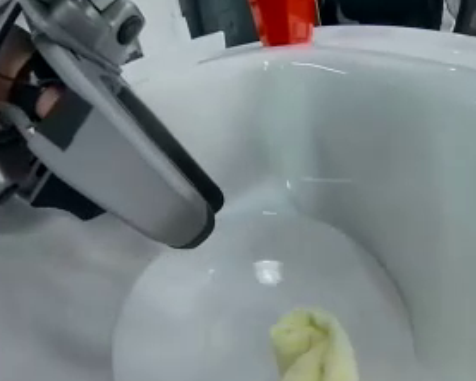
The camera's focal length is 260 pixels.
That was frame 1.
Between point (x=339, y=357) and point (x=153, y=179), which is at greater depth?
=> Point (x=153, y=179).
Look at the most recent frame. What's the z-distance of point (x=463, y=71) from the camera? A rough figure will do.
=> Approximately 11 cm.
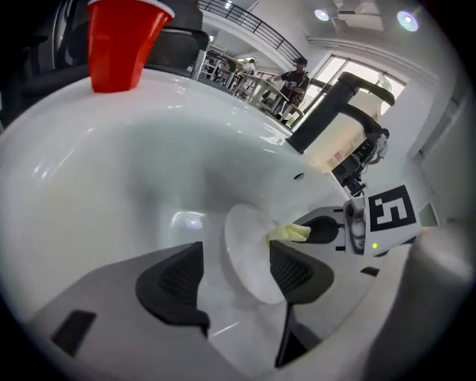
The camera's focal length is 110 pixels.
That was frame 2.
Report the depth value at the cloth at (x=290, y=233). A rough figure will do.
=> Approximately 16 cm.
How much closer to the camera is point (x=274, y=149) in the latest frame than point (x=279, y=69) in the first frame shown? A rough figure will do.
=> 7 cm.
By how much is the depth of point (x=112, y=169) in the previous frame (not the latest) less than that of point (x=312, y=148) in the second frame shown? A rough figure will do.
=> 12 cm.
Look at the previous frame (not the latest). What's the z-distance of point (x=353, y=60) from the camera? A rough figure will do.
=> Approximately 17 cm.
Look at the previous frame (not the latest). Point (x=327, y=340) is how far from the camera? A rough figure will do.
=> Approximately 8 cm.
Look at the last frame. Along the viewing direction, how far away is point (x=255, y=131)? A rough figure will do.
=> Approximately 14 cm.
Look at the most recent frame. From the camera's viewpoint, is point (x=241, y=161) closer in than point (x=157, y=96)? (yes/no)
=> No.
